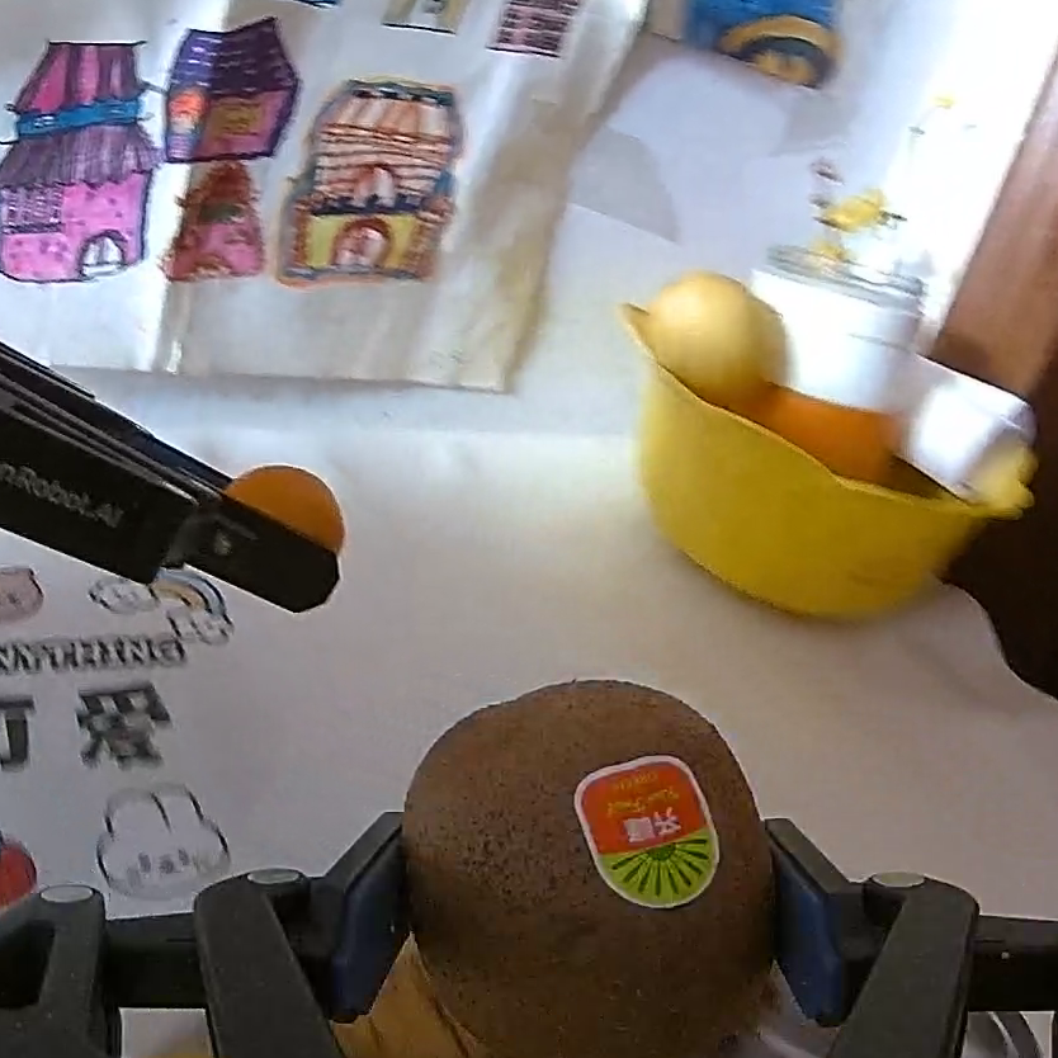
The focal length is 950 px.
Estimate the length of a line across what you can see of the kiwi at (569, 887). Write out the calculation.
True span ≈ 4.7 cm
Opposite edges: (409, 895), (772, 879)
Span in pixels = sqrt((772 - 409)^2 + (895 - 879)^2) = 363 px
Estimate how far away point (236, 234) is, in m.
0.384
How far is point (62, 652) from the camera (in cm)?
30.1
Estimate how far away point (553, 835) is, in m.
0.111
